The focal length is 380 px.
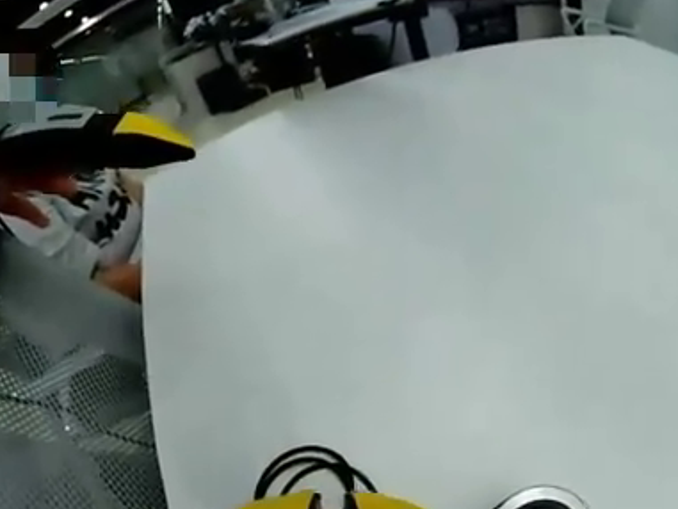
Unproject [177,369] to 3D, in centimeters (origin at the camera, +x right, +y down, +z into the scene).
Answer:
(-9.5, 6.5, 19.8)

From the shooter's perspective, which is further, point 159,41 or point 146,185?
point 159,41

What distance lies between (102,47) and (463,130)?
5.132 m

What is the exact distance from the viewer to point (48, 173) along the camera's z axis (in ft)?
0.579

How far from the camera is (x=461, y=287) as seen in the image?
193mm

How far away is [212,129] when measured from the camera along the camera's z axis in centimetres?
305.2

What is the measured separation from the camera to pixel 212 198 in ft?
1.135

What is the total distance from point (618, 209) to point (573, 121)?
150 millimetres

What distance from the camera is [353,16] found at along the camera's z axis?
0.507 m

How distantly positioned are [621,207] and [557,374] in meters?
0.149

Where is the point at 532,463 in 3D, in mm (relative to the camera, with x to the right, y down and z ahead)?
(78, 79, 117)

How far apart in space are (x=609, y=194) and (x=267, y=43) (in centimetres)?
48.6

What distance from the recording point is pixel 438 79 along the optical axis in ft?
1.513

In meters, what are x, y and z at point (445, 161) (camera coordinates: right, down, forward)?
(0.086, -0.077, 0.291)

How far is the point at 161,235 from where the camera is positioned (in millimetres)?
323

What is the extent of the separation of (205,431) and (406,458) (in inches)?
3.91

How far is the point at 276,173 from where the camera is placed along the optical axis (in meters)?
0.345

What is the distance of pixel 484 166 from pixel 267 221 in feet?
0.571

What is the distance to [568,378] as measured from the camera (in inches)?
5.45

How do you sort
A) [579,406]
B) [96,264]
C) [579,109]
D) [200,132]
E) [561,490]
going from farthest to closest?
[200,132] → [96,264] → [579,109] → [579,406] → [561,490]

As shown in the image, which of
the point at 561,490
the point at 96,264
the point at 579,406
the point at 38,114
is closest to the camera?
the point at 561,490

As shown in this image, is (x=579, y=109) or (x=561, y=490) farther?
(x=579, y=109)

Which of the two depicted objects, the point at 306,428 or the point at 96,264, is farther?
the point at 96,264
